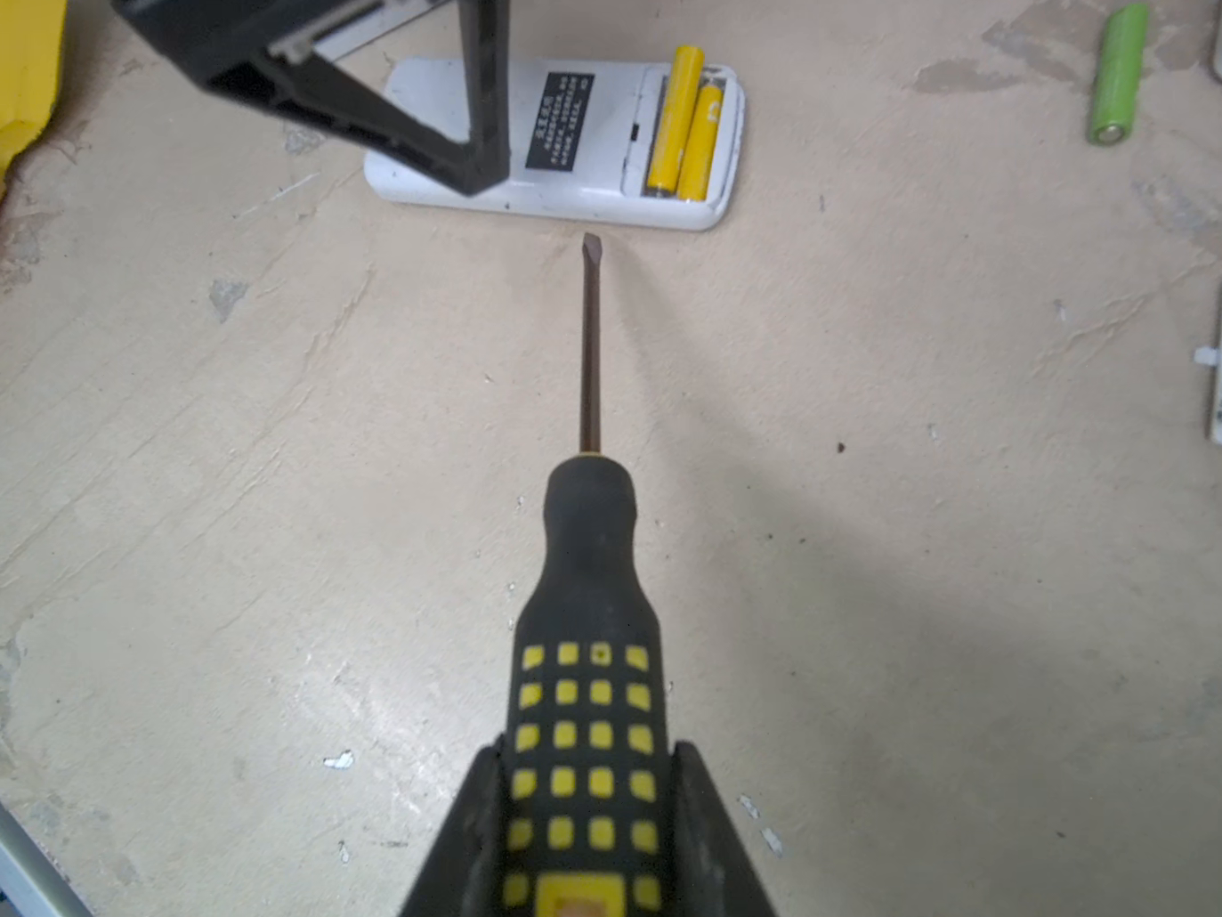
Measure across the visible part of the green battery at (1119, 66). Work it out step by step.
Actual size ≈ 4.5 cm
Edges: (1108, 144), (1129, 4)
Size in pixels = sqrt((1129 - 1108)^2 + (144 - 4)^2) = 142 px
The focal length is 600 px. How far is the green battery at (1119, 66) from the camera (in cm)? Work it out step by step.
Distance from the camera = focal length * actual size / size in pixels = 600 * 4.5 / 142 = 19.0 cm
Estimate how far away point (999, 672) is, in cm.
16.5
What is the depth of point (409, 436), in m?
0.211
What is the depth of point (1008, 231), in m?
0.192
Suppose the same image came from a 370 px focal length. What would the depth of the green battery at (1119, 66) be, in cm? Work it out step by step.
Distance from the camera = focal length * actual size / size in pixels = 370 * 4.5 / 142 = 11.7 cm
